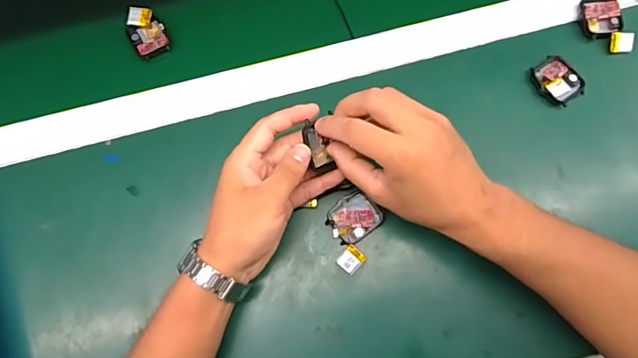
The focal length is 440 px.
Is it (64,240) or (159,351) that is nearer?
(159,351)

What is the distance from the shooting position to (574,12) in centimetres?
43.2

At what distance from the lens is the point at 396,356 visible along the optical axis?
37.1 cm

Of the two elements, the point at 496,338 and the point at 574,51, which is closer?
the point at 496,338

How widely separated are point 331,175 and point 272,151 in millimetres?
54

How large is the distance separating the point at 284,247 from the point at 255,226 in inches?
3.22

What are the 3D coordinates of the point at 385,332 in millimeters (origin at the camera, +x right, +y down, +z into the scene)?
(57, 131, 376)

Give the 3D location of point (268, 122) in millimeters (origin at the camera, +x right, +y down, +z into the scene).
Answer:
(-40, -45, 345)

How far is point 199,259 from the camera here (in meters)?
0.326

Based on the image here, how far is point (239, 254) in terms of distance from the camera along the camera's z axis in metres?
0.320

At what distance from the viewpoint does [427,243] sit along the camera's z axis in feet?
1.266

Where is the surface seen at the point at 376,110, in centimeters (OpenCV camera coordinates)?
(4.1, -4.8, 30.8)

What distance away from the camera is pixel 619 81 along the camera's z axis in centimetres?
42.2

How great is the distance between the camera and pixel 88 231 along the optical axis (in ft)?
1.308

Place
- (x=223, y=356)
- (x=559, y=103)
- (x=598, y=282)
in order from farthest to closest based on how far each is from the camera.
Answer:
(x=559, y=103), (x=223, y=356), (x=598, y=282)

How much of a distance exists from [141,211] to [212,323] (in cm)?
14.4

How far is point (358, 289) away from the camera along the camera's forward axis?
0.384m

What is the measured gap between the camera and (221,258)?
12.61 inches

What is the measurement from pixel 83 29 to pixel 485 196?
453mm

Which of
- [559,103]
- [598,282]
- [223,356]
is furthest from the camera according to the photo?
[559,103]

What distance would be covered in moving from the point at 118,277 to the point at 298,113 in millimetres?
220

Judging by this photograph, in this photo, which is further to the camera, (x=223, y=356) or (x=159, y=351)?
(x=223, y=356)
